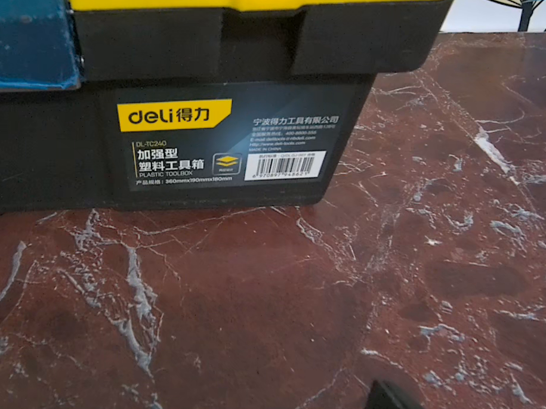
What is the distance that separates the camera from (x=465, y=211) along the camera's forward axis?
28.9 centimetres

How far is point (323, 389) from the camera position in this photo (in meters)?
0.201

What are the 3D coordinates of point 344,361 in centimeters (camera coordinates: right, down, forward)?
(3.0, 6.9, 21.2)

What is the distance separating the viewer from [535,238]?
28.5 centimetres

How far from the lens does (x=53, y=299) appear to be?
19.3cm

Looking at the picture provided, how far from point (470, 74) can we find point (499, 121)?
0.201 feet

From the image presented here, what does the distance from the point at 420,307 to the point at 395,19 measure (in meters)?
0.140

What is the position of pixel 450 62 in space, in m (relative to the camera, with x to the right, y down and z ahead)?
(0.151, -0.122, 0.405)

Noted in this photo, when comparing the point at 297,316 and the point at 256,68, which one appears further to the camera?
the point at 297,316

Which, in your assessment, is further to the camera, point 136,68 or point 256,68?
point 256,68

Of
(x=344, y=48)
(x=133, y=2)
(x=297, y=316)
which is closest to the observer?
(x=133, y=2)

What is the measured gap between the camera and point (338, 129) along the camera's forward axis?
21.4cm

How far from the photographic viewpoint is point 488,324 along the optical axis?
241mm

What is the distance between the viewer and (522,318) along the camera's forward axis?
24.8cm

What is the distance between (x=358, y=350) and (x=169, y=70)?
0.503ft

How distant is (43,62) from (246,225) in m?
0.147

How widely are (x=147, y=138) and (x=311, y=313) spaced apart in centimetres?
11.9

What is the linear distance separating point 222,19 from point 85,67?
2.19 inches

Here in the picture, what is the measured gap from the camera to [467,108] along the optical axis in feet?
1.188

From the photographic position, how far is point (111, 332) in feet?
0.627

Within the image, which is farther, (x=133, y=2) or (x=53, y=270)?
(x=53, y=270)

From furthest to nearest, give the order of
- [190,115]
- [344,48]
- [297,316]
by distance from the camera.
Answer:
[297,316], [190,115], [344,48]

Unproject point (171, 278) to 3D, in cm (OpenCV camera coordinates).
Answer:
(-5.7, 3.8, 21.6)
